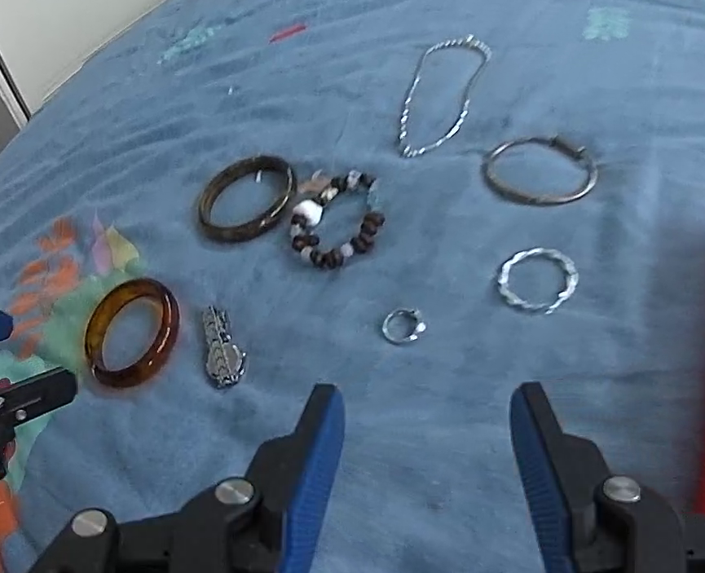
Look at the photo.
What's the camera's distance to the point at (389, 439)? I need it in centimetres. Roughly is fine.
22 cm
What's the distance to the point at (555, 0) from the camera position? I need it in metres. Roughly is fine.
0.46 m
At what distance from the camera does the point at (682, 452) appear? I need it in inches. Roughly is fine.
7 in
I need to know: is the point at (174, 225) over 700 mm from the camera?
No
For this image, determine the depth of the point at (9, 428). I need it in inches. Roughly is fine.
7 in
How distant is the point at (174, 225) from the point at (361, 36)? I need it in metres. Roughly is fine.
0.28 m
